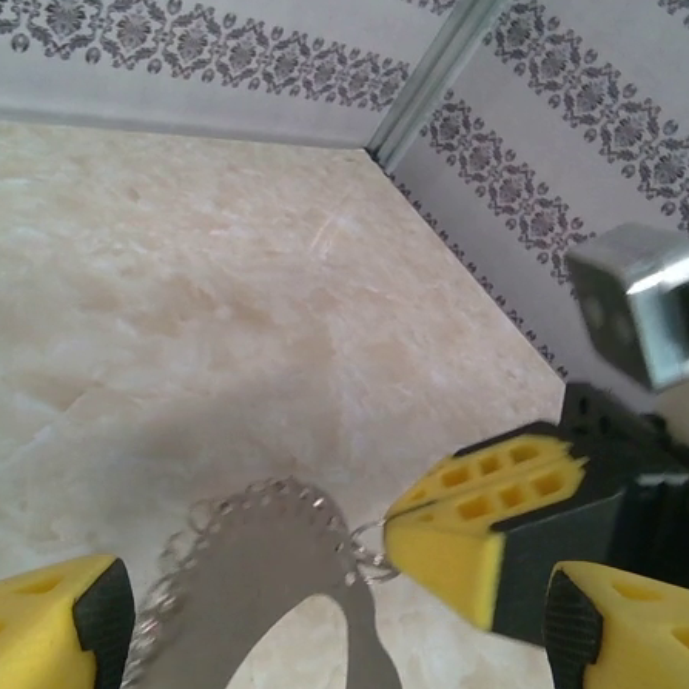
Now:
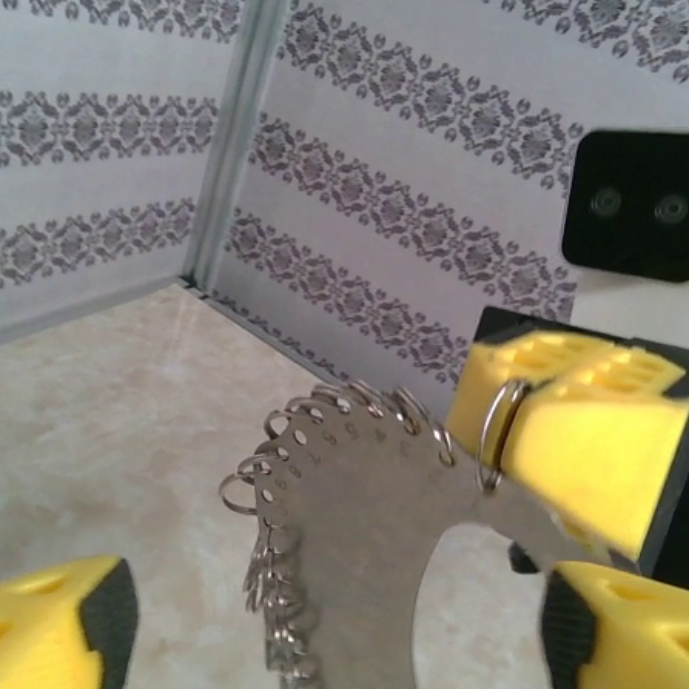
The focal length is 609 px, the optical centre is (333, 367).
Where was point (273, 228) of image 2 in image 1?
[482, 122]
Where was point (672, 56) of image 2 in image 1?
out of view
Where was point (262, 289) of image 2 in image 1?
[444, 186]
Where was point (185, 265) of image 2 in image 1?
[373, 138]
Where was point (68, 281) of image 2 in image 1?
[268, 103]
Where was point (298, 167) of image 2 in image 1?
[536, 59]
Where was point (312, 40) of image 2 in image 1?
out of view
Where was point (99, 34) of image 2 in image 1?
out of view
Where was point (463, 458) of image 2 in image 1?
moved
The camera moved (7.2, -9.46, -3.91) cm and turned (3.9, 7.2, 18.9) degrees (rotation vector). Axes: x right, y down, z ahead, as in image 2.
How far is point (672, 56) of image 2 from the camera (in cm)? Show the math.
Match in image 1: out of view, so can't triangulate
Depth ~ 54.7 cm
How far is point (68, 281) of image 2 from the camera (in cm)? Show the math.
Match in image 1: (268, 103)
Lens distortion: small
Corrected for the turn = (268, 103) rotated by (-3.9, -7.2, -18.9) degrees = (117, 191)
Disparity in y = 191 - 281 = -90 px
Pixels from centre = 191 - 367 = -176 px
Depth = (focal length * move down - pixels from centre * move ahead) / disparity = (609 * (-9.46) - (-176) * (-3.91)) / (-90) = (-5761.14 - 688.16) / (-90) = -6449.3 / (-90) = 71.7 cm
